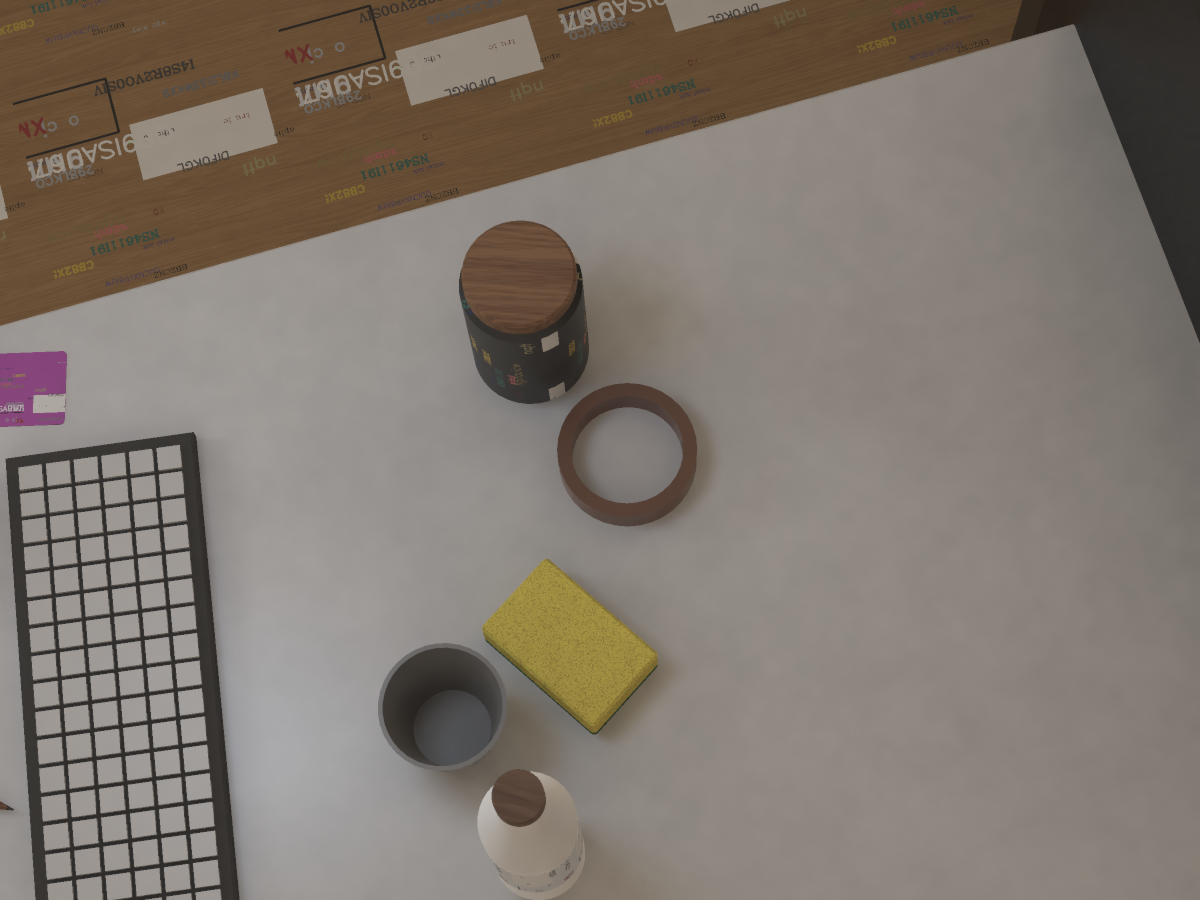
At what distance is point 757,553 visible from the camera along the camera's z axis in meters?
1.642

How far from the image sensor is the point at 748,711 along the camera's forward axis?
1610 millimetres

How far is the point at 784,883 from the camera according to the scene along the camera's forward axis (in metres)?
1.575

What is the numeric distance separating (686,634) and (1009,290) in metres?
0.334

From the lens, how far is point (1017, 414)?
5.468 feet

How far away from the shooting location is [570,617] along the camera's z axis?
1.599 metres

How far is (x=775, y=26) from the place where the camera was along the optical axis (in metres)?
2.773

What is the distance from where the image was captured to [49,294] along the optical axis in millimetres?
2699

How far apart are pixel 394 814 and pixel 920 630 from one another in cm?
37.0

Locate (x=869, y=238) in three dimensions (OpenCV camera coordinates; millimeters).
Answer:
(190, -149, 1709)

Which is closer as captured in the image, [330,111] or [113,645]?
[113,645]

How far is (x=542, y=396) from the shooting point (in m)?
1.660

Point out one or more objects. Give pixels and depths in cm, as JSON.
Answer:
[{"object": "keyboard", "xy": [120, 674], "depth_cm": 161.2}, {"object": "sponge", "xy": [570, 646], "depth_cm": 159.3}]

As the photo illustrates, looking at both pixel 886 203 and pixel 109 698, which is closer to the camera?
pixel 109 698

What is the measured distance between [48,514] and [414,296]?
0.293m

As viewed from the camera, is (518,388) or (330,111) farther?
(330,111)

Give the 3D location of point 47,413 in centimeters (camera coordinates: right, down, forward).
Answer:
(-38.3, -2.5, 168.6)

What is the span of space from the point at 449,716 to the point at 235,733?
0.143 metres
